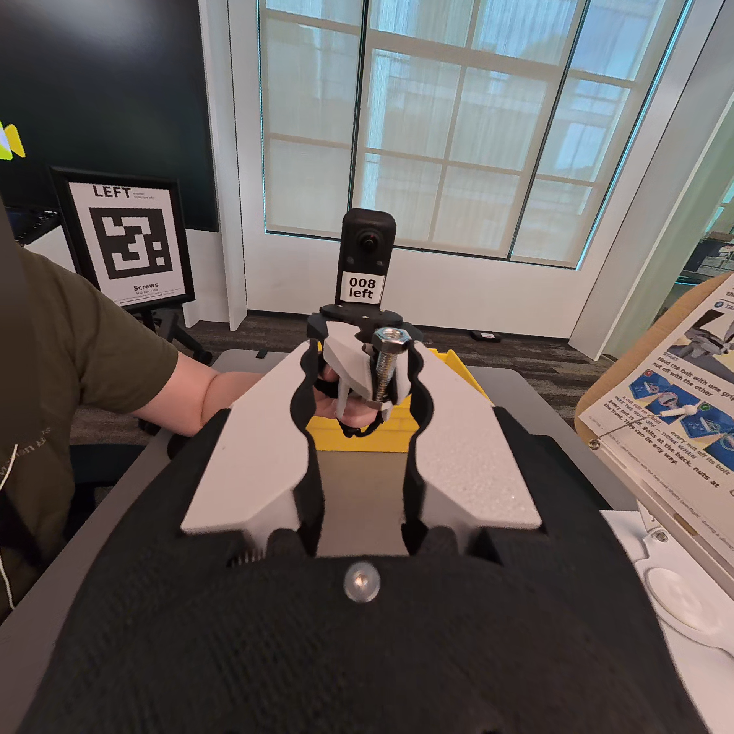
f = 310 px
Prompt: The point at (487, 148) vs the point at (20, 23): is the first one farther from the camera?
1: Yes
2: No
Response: 1

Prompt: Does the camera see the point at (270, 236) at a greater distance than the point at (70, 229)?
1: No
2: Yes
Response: 2

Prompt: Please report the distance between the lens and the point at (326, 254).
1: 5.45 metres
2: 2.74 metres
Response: 2

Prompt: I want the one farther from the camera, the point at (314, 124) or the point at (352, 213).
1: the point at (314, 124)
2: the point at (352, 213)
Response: 1

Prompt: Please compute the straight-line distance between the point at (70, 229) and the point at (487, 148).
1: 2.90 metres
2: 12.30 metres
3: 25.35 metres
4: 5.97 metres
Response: 1

